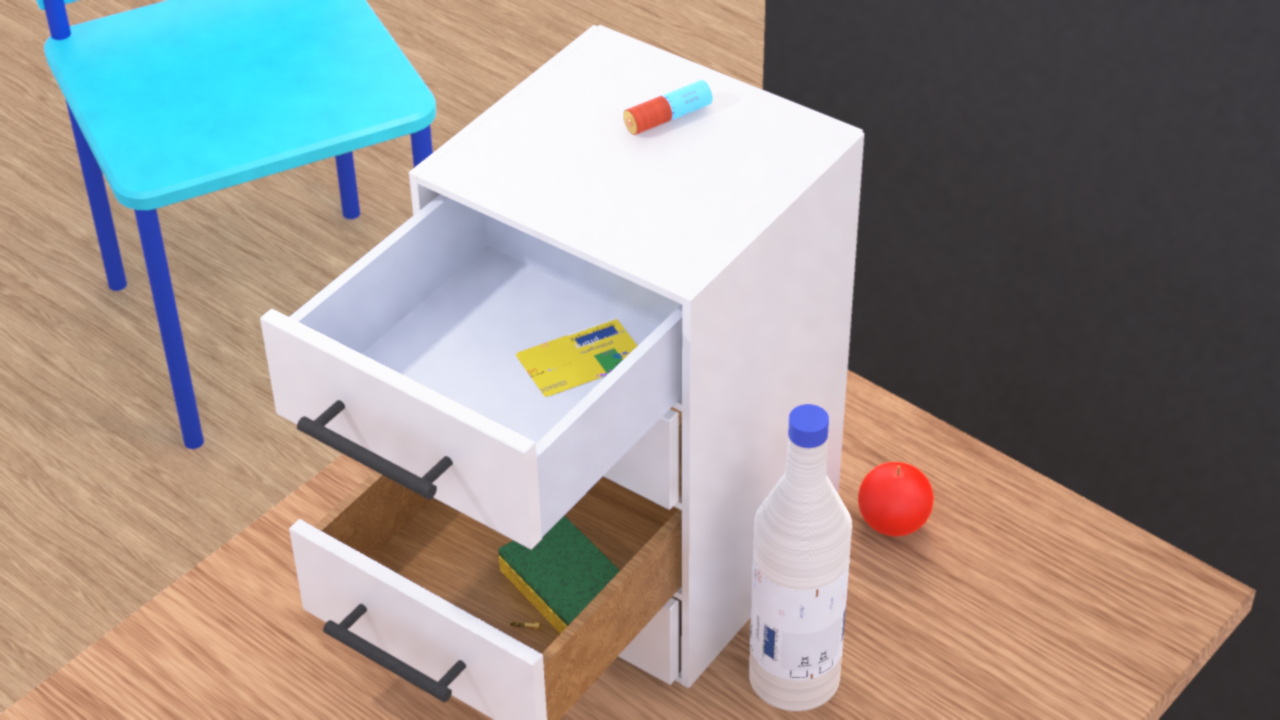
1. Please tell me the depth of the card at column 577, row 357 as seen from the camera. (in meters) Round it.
1.7 metres
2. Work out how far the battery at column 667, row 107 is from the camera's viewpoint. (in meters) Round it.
1.7 metres
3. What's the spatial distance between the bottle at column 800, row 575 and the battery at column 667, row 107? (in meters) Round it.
0.4 metres
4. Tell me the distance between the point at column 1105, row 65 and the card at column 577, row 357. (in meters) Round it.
0.7 metres
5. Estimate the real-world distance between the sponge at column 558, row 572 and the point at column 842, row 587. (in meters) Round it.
0.2 metres
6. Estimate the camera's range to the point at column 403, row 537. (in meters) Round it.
1.8 metres
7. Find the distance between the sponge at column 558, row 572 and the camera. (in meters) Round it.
1.8 metres
